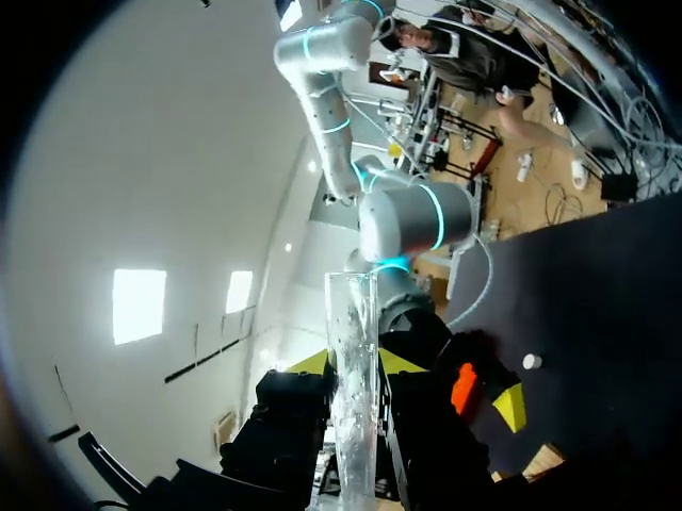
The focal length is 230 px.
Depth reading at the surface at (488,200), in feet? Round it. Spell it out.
Six feet
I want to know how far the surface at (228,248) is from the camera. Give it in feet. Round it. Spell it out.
Eight feet
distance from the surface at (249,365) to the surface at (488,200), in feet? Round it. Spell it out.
Fourteen feet
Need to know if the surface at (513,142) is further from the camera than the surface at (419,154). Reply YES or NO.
NO
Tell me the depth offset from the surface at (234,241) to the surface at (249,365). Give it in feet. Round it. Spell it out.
Three feet
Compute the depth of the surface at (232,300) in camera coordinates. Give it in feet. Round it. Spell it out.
Nine feet
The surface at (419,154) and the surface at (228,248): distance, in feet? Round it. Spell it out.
Eight feet
